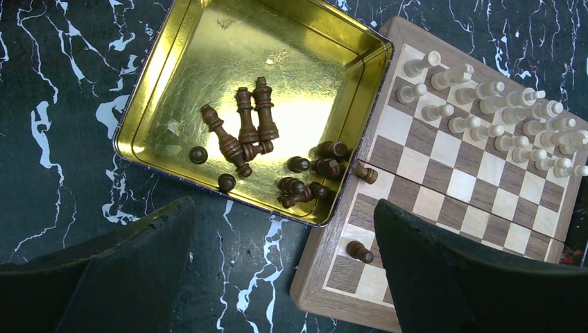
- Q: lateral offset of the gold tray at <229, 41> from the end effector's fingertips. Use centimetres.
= 4.9 left
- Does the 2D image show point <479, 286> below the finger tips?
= yes
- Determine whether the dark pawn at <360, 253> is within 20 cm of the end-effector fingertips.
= yes
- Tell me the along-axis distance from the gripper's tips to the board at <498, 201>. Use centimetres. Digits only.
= 9.3
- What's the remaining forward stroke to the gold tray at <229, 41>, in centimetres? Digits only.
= 17.0
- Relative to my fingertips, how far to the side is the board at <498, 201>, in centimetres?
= 22.5 right
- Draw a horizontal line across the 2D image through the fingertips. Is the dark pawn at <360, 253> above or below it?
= below
